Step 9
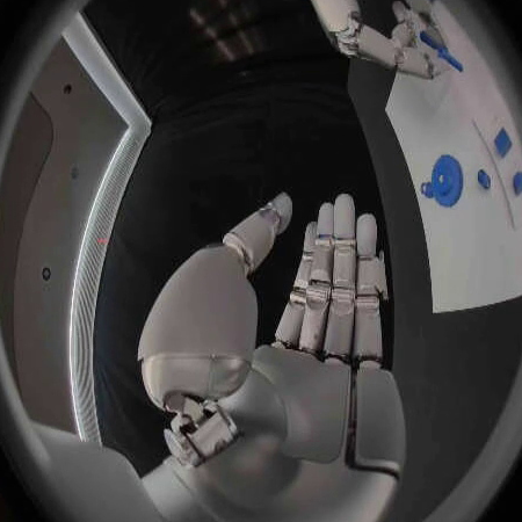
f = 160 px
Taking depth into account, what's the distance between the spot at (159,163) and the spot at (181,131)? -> 272 mm.
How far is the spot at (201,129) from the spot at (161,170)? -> 395 mm.
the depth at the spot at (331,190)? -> 653 mm.
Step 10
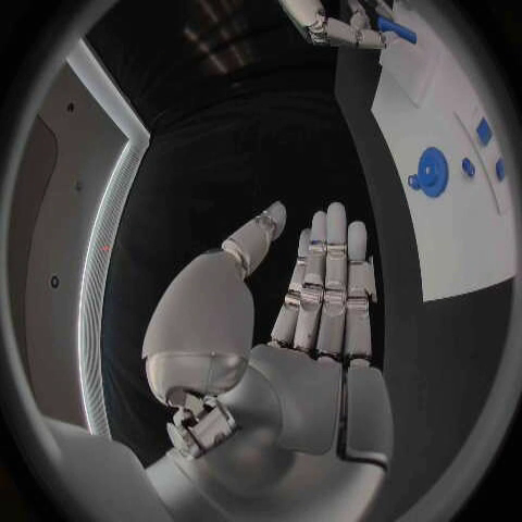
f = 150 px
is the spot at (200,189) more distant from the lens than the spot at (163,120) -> No.
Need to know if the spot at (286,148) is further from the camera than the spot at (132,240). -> No.
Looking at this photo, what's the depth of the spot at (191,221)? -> 783 mm.
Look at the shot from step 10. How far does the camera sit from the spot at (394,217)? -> 258 mm.
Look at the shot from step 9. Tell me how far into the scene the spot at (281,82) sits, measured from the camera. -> 913 mm.
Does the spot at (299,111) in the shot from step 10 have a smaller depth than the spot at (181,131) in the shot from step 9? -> Yes.
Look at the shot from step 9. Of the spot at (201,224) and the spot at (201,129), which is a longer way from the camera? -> The spot at (201,129).
